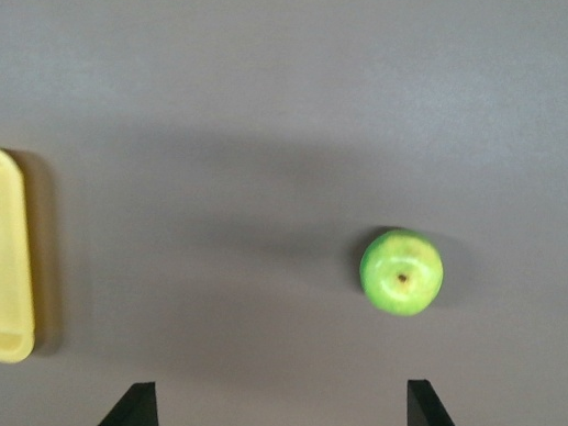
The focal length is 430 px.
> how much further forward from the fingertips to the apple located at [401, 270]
Approx. 22.4 cm
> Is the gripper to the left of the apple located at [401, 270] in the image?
Yes
